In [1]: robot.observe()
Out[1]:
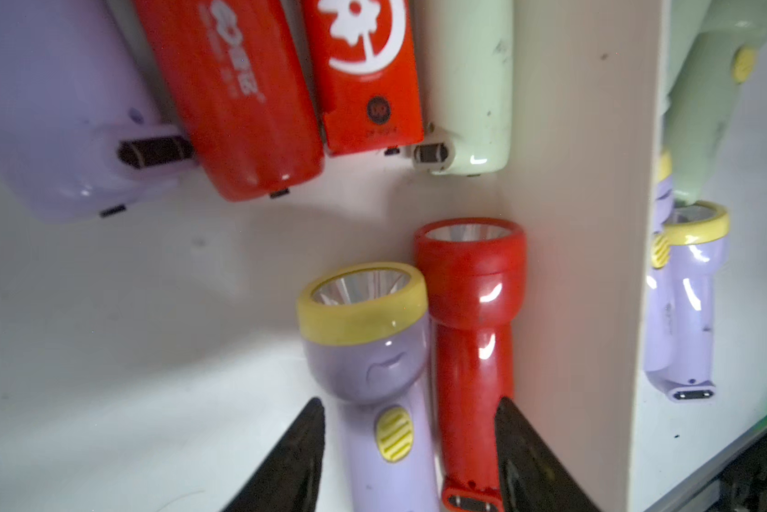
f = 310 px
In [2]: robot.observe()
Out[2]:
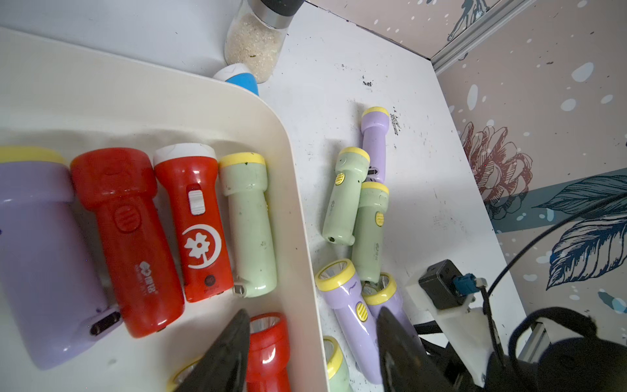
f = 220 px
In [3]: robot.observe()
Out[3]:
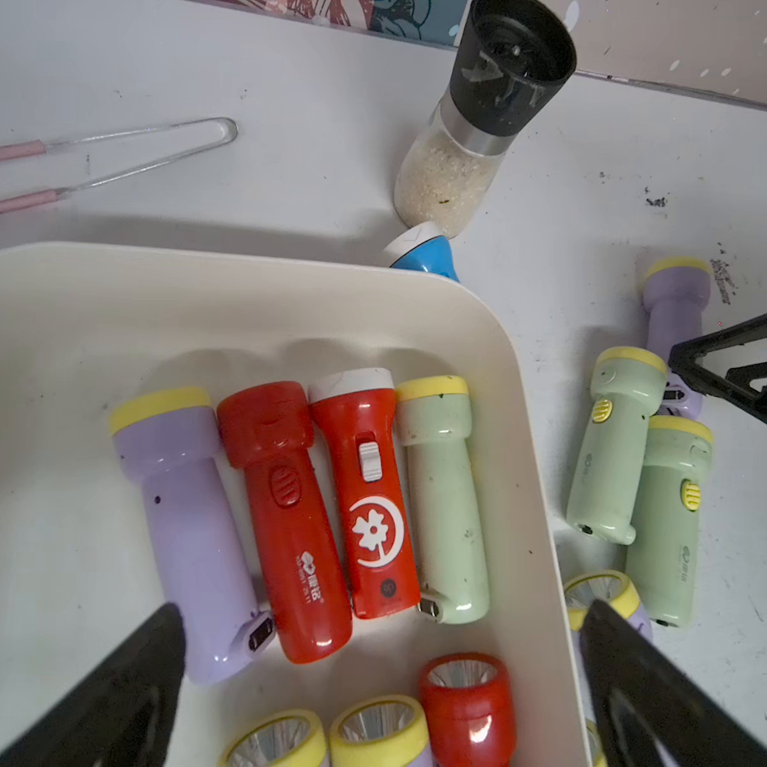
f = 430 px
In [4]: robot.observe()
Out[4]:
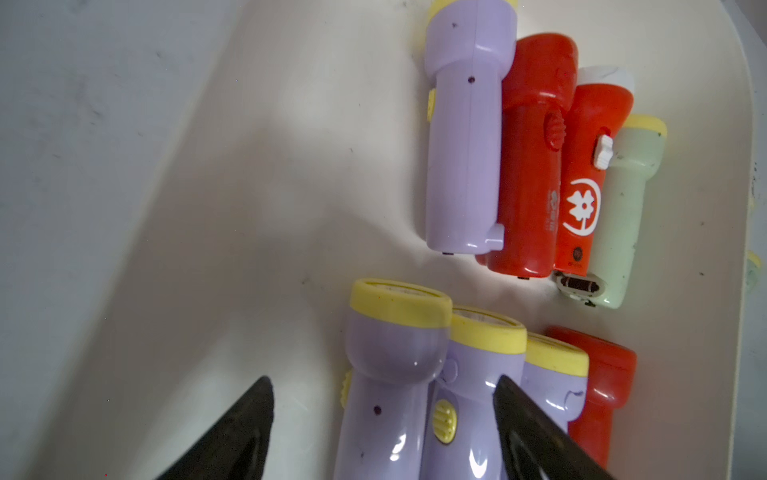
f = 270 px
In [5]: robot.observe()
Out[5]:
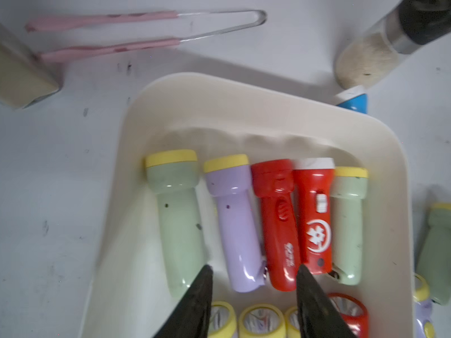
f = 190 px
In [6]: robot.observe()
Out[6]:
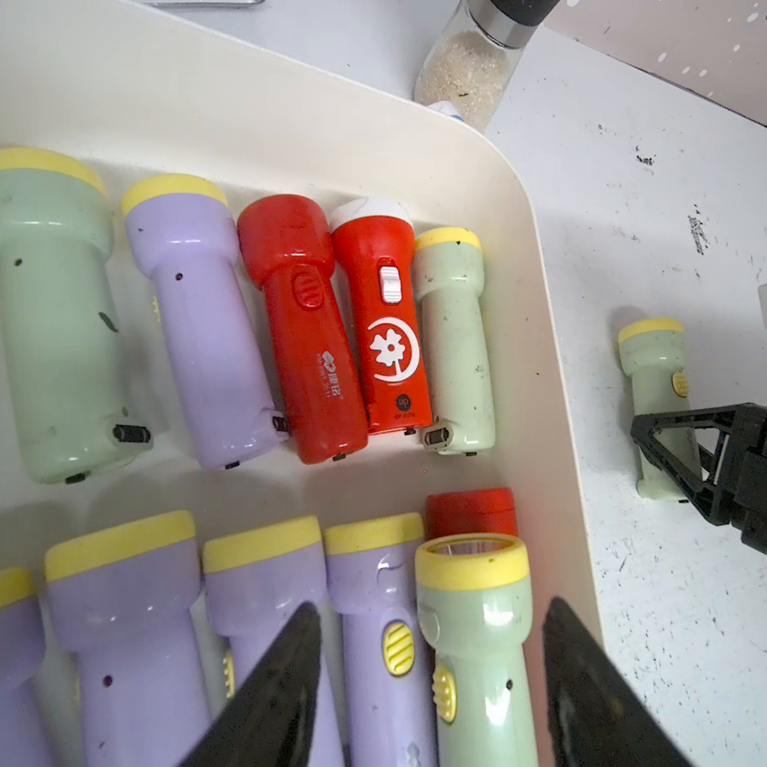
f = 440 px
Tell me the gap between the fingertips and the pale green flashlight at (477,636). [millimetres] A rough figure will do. 71 mm
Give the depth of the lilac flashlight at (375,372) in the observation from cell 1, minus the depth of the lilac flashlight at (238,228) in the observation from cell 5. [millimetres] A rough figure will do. -81 mm
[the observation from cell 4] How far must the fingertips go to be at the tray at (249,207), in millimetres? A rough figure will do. 89 mm
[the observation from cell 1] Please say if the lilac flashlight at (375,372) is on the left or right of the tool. left
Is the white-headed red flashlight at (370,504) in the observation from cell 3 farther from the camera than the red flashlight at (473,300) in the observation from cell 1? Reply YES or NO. YES
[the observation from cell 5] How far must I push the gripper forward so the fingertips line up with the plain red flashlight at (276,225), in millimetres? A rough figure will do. 77 mm
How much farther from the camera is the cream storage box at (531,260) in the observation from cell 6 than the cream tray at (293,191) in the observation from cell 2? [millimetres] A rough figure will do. 48 mm
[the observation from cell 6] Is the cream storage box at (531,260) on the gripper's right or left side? right
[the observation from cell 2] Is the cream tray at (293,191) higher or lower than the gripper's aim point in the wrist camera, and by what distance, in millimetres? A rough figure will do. 4 mm up
